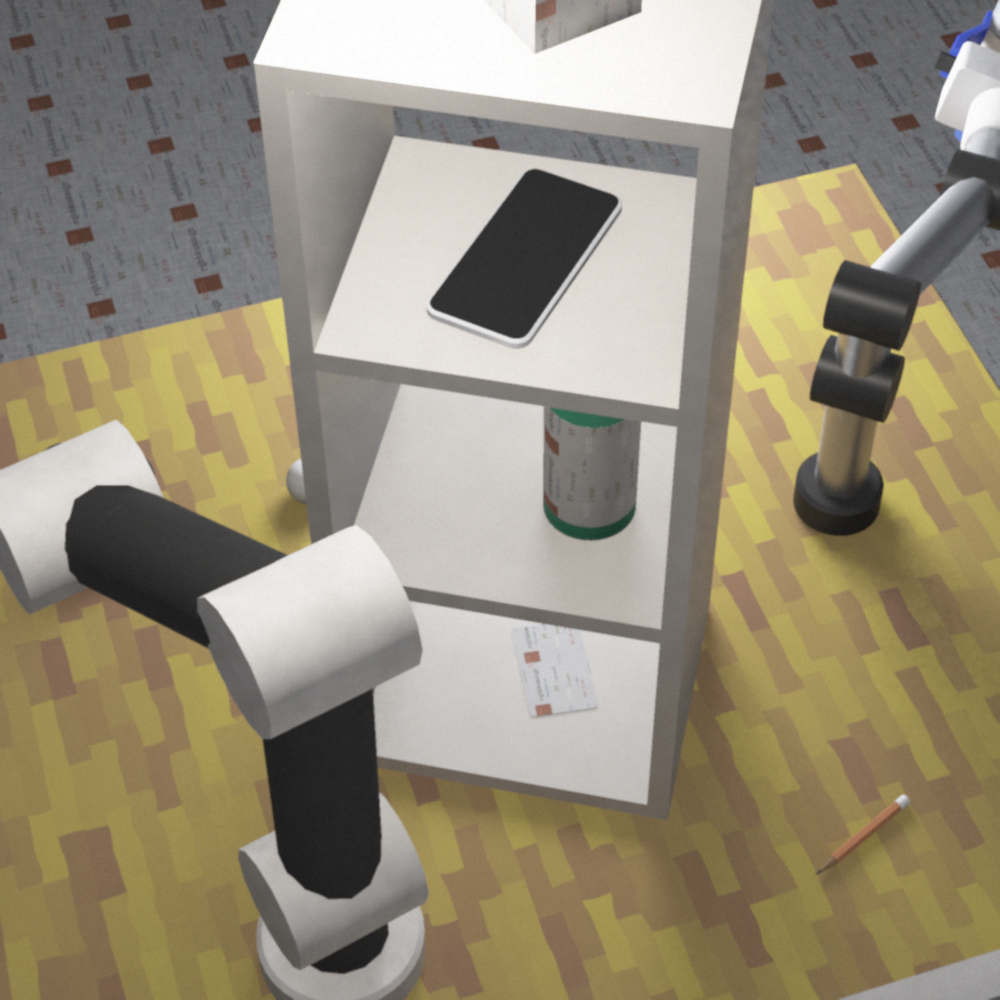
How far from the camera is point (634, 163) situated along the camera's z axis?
3258 millimetres

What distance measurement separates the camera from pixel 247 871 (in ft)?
5.03

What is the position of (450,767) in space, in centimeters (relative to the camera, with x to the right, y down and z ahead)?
(-3.8, 20.3, 170.4)

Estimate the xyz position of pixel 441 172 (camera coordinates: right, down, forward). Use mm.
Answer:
(-38, -215, 1473)

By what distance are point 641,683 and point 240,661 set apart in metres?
0.56

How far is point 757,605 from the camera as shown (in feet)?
5.97

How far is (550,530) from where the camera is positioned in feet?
5.13

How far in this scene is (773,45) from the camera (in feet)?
11.24

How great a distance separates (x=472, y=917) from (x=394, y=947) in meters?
0.08

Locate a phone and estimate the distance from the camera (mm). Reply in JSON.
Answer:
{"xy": [524, 258], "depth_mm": 1409}

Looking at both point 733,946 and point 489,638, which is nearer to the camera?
point 733,946

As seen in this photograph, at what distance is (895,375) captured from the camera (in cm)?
173.7

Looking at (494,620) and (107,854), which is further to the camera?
(494,620)

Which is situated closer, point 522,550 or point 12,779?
point 522,550

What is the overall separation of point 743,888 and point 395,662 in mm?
480

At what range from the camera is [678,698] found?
156.6 centimetres

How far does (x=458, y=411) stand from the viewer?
1.64 m

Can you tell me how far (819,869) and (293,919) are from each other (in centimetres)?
41.3
